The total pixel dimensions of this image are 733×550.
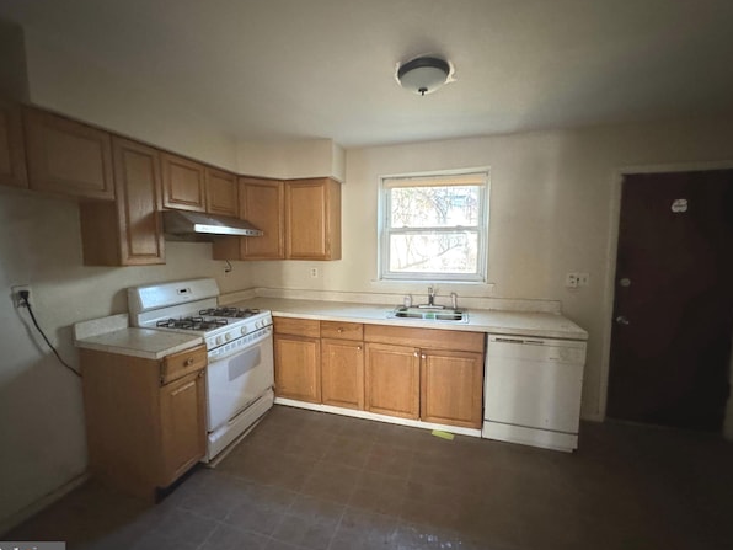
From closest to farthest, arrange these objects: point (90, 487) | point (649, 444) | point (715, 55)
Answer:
point (715, 55), point (90, 487), point (649, 444)

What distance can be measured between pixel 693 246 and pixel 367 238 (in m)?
2.56

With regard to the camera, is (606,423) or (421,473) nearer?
(421,473)

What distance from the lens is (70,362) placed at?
1900 millimetres

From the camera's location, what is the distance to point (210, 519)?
5.58ft

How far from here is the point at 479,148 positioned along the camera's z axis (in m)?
2.80

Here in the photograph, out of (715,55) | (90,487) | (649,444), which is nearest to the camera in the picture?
(715,55)

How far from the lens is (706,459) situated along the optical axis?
86.6 inches

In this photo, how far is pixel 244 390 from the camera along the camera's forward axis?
2.44 metres

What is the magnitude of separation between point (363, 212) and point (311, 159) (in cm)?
68

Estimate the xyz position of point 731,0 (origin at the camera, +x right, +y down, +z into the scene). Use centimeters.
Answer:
(140, -105, 124)

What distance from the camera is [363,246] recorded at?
3.17m

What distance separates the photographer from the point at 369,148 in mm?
3069

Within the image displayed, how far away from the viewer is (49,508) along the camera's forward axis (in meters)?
1.76

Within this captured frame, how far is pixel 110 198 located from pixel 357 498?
2.29 meters

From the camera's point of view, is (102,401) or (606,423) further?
(606,423)

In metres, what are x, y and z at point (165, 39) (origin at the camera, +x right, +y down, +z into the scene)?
(-0.94, -1.10, 1.49)

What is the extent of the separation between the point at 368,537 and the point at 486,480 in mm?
853

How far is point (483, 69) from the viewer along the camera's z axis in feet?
5.68

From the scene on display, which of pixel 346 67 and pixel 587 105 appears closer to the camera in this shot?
pixel 346 67

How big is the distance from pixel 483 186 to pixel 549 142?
1.92 ft

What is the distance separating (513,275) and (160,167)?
9.43 ft

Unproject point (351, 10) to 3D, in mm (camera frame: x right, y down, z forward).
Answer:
(-63, -1074, 1297)
